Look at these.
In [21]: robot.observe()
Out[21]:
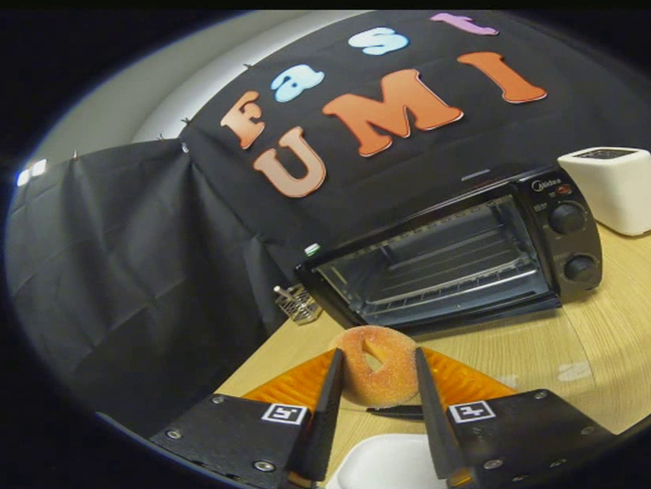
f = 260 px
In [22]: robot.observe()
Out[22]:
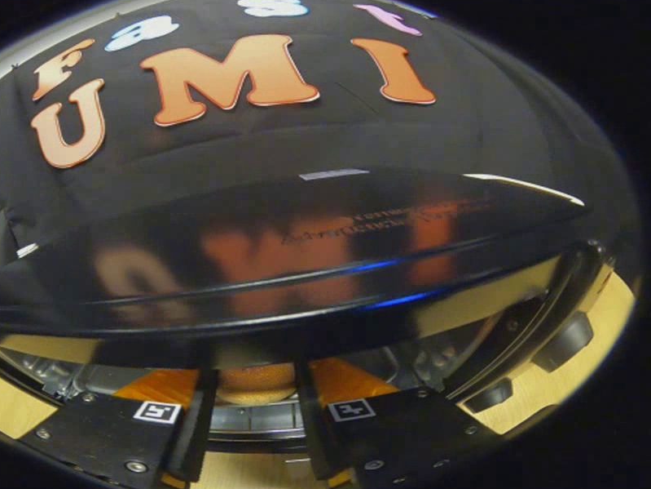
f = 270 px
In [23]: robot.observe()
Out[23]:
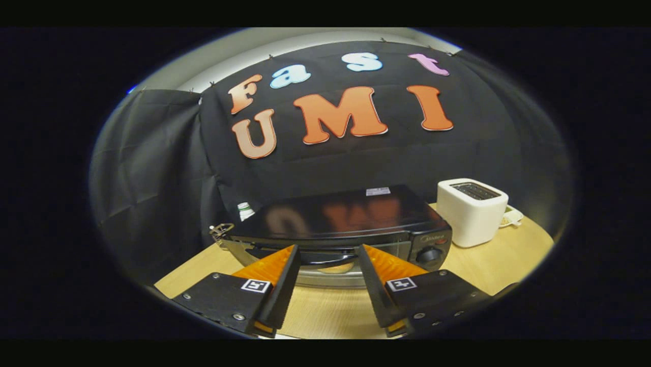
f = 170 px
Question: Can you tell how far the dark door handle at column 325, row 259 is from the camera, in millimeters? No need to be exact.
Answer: 188 mm

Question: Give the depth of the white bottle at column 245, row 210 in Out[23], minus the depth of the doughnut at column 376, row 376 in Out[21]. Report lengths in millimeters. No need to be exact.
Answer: 340 mm

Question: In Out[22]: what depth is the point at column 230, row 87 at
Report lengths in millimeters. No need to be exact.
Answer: 451 mm

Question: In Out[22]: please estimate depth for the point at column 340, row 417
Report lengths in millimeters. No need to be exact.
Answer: 67 mm

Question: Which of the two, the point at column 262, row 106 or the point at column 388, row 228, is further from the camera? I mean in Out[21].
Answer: the point at column 262, row 106

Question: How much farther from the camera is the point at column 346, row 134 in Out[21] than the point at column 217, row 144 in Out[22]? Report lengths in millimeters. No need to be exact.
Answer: 276 mm

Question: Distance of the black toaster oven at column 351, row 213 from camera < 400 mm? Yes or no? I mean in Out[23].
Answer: yes

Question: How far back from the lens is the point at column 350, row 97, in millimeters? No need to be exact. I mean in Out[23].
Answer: 602 mm

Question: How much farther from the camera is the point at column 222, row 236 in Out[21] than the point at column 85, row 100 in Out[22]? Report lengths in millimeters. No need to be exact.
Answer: 692 mm

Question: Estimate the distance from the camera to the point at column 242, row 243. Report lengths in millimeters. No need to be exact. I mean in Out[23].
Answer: 236 mm

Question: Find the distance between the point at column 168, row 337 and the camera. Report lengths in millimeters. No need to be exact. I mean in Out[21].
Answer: 730 mm

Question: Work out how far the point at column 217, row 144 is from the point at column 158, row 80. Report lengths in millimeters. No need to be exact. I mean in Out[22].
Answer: 240 mm

